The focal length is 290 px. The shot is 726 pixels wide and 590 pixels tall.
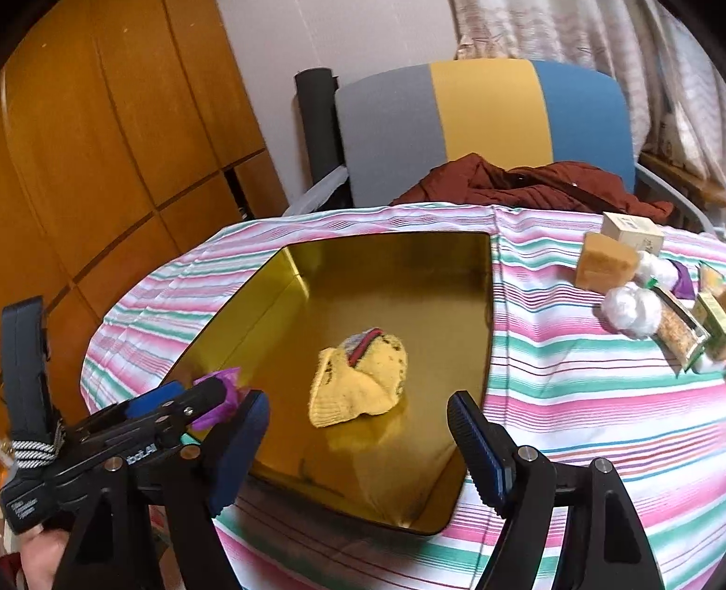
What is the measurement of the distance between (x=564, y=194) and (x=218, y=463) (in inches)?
26.23

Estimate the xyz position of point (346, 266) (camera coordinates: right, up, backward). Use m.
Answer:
(-0.021, 0.038, -0.377)

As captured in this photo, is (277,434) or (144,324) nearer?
(277,434)

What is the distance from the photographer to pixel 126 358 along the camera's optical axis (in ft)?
1.24

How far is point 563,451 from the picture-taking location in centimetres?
14.0

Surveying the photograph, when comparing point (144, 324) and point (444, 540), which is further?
point (144, 324)

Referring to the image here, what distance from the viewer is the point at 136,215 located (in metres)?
0.68

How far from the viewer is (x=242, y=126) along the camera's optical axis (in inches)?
44.14

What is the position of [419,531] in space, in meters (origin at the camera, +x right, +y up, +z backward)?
(0.026, -0.105, -0.095)

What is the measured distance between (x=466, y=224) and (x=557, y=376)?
0.28 m

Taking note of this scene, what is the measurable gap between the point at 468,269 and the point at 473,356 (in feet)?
0.39

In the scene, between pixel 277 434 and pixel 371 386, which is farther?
pixel 277 434

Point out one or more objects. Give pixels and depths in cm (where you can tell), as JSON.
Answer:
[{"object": "grey-yellow-blue chair", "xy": [480, 128], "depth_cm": 78.5}, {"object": "gold tin tray", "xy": [480, 325], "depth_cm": 25.1}, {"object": "white box", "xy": [633, 229]}, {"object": "yellow rolled sock", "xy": [359, 381], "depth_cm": 18.1}, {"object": "tan block", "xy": [602, 264], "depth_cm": 21.6}]

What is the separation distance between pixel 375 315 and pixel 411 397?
4.22 inches

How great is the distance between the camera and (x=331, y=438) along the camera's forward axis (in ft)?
0.66

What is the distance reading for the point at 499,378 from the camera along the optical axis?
7.94 inches

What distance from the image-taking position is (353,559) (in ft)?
0.40

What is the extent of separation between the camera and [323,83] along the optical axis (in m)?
0.96
